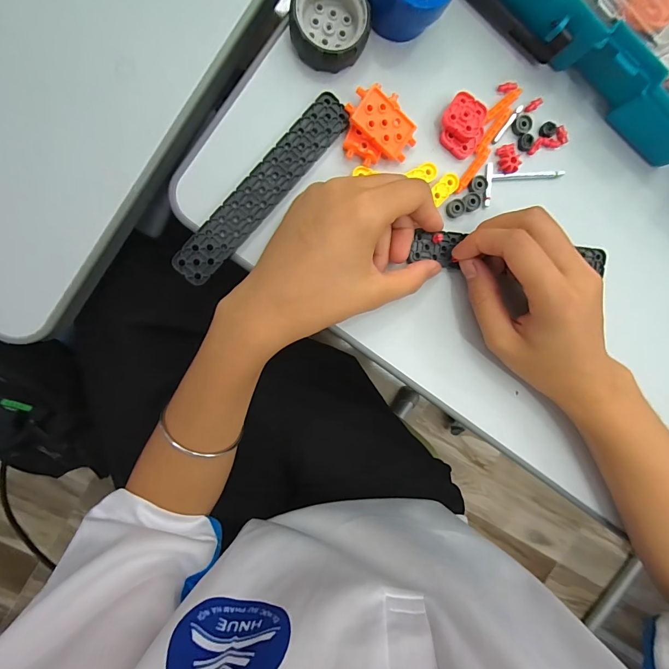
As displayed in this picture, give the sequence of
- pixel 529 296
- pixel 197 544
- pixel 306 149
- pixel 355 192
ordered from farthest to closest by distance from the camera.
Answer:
pixel 197 544, pixel 306 149, pixel 529 296, pixel 355 192

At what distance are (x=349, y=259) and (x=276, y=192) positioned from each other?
82mm

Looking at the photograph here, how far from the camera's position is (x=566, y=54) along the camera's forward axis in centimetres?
24.4

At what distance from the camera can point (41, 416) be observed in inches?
18.34

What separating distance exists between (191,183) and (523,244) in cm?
20.8

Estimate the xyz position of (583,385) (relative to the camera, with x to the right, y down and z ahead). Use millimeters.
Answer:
(162, 33, 237)

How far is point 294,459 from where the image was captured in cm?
41.6

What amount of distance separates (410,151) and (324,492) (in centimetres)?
35.7

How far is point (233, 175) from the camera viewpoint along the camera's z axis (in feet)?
0.798

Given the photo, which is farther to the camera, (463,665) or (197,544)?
(197,544)

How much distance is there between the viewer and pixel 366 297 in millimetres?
217

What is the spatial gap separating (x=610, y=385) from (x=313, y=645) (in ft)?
0.796

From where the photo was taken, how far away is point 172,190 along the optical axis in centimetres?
23.5

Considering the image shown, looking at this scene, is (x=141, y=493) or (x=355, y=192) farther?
(x=141, y=493)

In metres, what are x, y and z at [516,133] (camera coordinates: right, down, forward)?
(0.129, -0.142, 0.257)

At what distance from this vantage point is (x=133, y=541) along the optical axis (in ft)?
0.843

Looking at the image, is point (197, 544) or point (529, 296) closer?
point (529, 296)

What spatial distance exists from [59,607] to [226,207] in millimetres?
256

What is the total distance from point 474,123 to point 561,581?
1.307 metres

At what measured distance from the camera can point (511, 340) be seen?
23.6 centimetres

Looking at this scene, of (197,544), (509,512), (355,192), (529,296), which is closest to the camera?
(355,192)

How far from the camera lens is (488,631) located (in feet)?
0.703

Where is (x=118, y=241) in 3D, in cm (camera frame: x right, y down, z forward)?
(-14.4, -6.2, 24.3)
